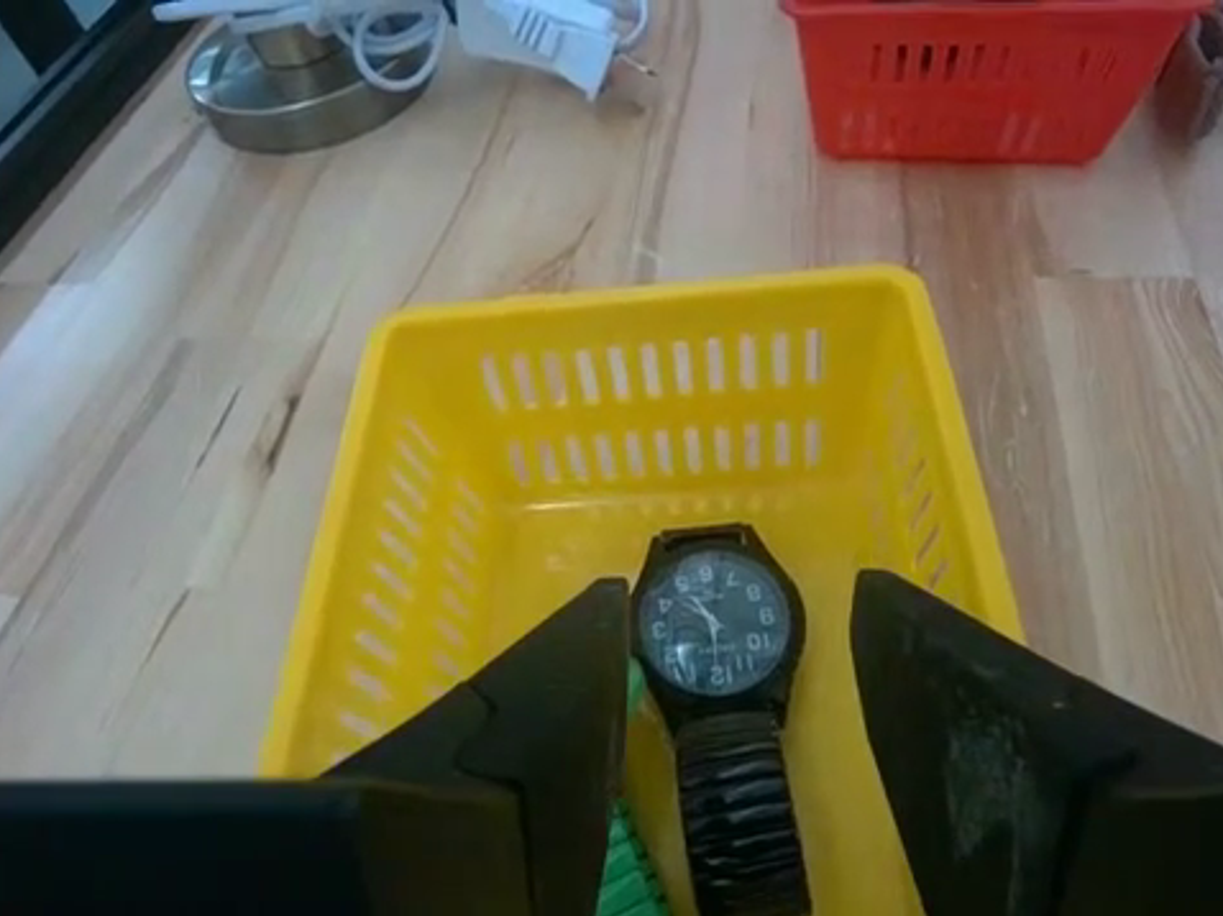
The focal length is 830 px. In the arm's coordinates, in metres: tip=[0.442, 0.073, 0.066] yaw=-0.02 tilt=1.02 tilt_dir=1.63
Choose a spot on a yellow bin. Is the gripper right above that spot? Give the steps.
Yellow bin: at (579, 420)
Where the gripper would land: (767, 747)
Offset right in the image ≈ -0.037 m
Offset up in the image ≈ 0.074 m
Image right, in the arm's axes = (cos(yaw), sin(yaw)) = (cos(-0.02), sin(-0.02)) = (1.000, -0.020)
Image up, in the arm's axes = (-sin(yaw), cos(yaw)) = (0.020, 1.000)
Move = offset right × image right + offset up × image up = -0.037 × (1.000, -0.020) + 0.074 × (0.020, 1.000) = (-0.036, 0.075) m
Target = tip + move = (0.442, 0.073) + (-0.036, 0.075) = (0.406, 0.148) m
Distance to move = √((-0.036)² + 0.075²) = 0.083 m
Lined up (within 0.02 m)? 0.083 ≥ 0.02, so no
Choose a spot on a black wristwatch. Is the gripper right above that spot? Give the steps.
Black wristwatch: at (715, 597)
Where the gripper would land: (767, 747)
Offset right in the image ≈ -0.009 m
Offset up in the image ≈ 0.032 m
Image right, in the arm's axes = (cos(yaw), sin(yaw)) = (cos(-0.02), sin(-0.02)) = (1.000, -0.020)
Image up, in the arm's axes = (-sin(yaw), cos(yaw)) = (0.020, 1.000)
Move = offset right × image right + offset up × image up = -0.009 × (1.000, -0.020) + 0.032 × (0.020, 1.000) = (-0.008, 0.032) m
Target = tip + move = (0.442, 0.073) + (-0.008, 0.032) = (0.434, 0.105) m
Distance to move = √((-0.008)² + 0.032²) = 0.033 m
Lined up (within 0.02 m)? 0.033 ≥ 0.02, so no
